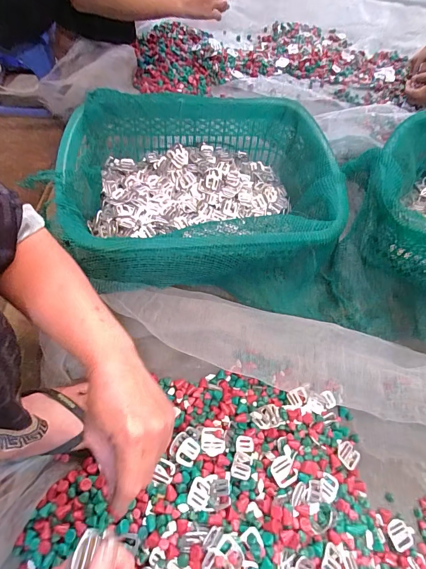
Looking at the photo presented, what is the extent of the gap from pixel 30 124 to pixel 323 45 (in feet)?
3.383

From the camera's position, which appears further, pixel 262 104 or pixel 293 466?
pixel 262 104

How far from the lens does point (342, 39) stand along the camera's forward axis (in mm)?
1247

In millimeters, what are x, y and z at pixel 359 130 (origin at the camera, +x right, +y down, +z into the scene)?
(376, -393, 858)

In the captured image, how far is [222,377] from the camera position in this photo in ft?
1.778

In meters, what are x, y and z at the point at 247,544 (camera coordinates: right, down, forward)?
(0.040, 0.301, 0.388)

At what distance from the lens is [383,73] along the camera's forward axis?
106.4 cm

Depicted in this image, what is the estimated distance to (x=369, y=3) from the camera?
152.5 cm

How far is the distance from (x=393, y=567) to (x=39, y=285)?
556mm

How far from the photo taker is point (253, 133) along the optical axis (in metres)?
0.719

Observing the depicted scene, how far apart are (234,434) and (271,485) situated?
0.079 metres

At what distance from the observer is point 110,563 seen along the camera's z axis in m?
0.260

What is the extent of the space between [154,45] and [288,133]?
0.555 metres

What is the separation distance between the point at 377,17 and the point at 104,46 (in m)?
1.416

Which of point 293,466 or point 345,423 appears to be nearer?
point 293,466

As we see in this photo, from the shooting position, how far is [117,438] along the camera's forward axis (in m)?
0.270

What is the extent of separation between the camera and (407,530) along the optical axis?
0.463m

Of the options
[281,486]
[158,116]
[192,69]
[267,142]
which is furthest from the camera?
[192,69]

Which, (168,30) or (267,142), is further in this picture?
(168,30)

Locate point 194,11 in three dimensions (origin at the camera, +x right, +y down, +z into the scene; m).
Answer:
(-0.046, -0.673, 0.827)

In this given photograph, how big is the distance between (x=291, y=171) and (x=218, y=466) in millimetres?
575

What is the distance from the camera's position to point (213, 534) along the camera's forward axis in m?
0.391

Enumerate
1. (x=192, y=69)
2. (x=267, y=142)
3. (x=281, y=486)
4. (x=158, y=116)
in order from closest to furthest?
1. (x=281, y=486)
2. (x=158, y=116)
3. (x=267, y=142)
4. (x=192, y=69)
